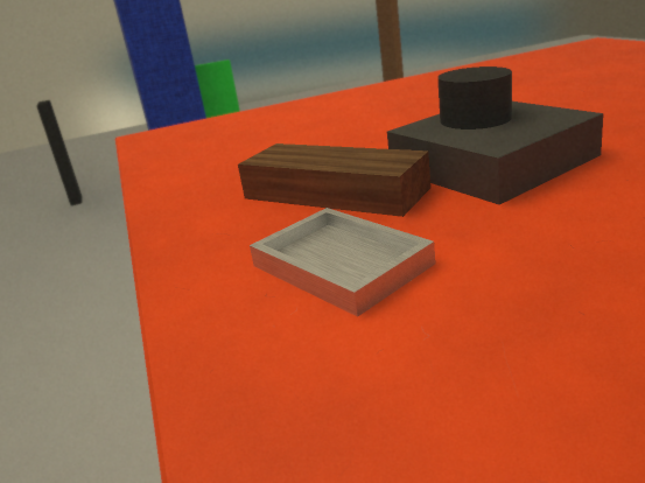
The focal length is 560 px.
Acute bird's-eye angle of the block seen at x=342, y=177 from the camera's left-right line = 31°
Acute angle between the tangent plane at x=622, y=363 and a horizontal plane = 0°
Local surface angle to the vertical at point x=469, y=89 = 0°
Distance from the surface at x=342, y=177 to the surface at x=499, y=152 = 9.8 cm
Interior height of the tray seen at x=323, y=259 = 0.8 cm
